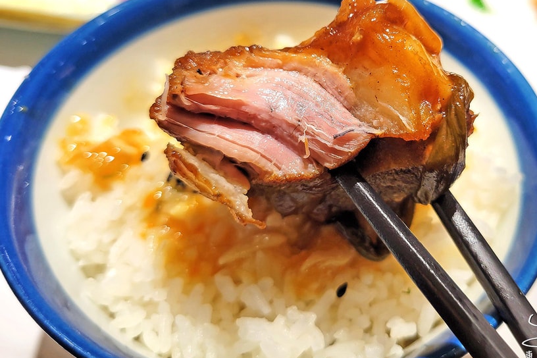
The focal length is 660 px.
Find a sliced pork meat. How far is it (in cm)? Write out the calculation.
Location: (320, 118)
Edges: (164, 129), (471, 99)
Span in the image = √((471 - 164)² + (129 - 99)²) = 308 px
True span ≈ 6.0 cm
Depth = focal length × true span / span in the image = 660 × 6.0 / 308 = 12.9 cm
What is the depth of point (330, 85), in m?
0.132
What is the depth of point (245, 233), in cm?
15.1
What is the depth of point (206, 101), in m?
0.127
